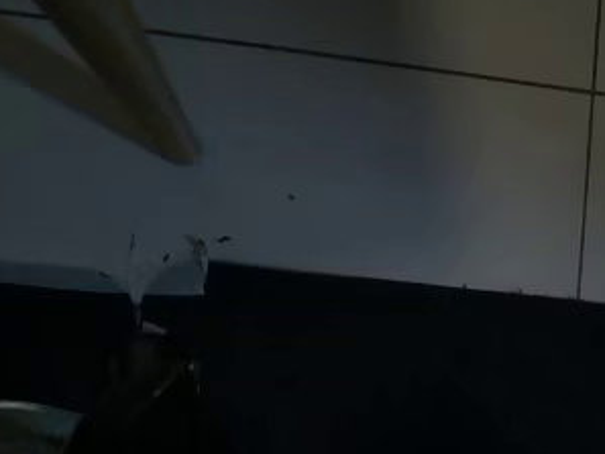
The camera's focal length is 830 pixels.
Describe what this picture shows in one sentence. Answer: A dim view of pale tiles with dark grout lines next to a very dark area, with a tan rod-like object at the upper left and small dark specks scattered about.
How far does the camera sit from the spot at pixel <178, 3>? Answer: 67.7 cm.
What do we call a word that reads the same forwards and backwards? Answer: A word that reads the same both ways is called a palindrome.
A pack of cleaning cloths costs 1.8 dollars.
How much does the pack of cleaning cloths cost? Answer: 1.8 dollars
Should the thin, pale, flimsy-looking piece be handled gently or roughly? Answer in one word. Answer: Gently
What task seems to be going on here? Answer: It looks like small bits of debris are being cleaned up.
